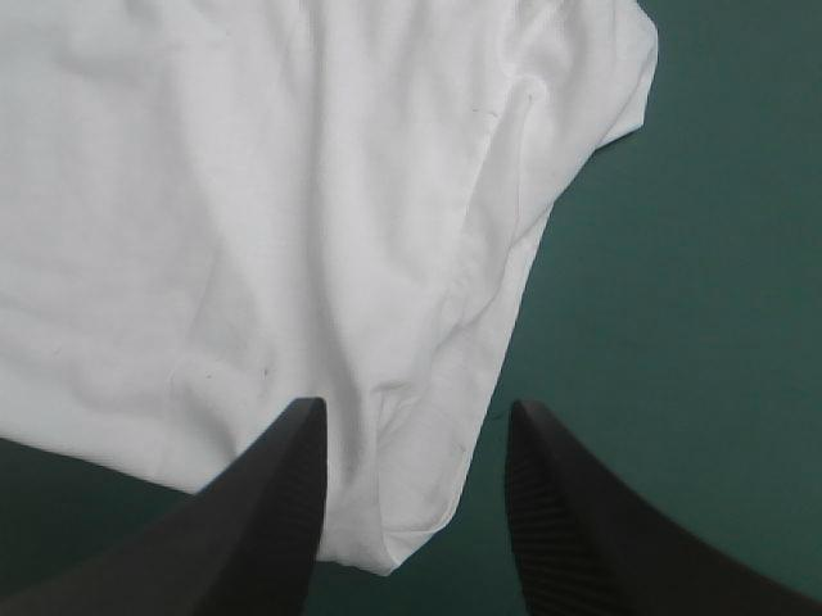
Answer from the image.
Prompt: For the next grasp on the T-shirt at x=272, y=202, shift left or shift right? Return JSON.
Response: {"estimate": "left"}

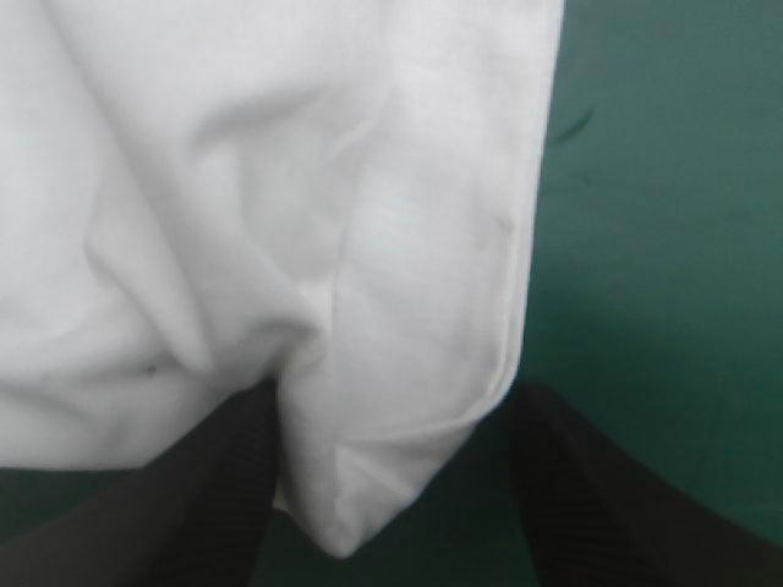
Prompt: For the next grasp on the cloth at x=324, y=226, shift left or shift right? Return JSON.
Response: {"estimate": "left"}

